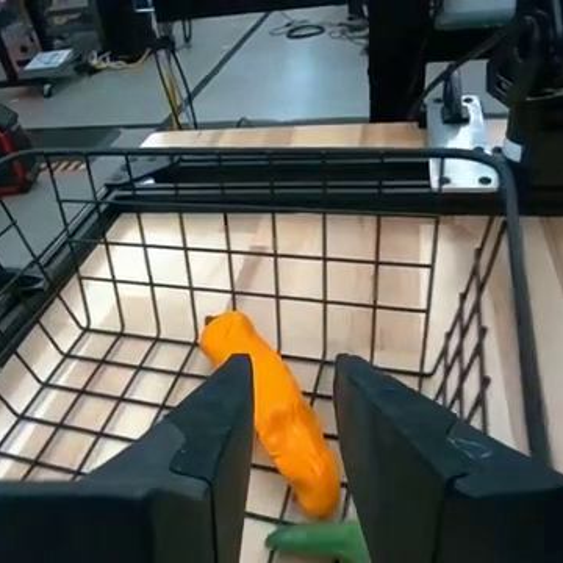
quick one: wrist camera frame, up or down for the fingers to point at the orange carrot at x=276, y=415 Answer: down
In gripper-forward terms, how far away is the orange carrot at x=276, y=415 from the tips? No need to be exact. Say it as you would aloud. Answer: one hundred thirteen millimetres
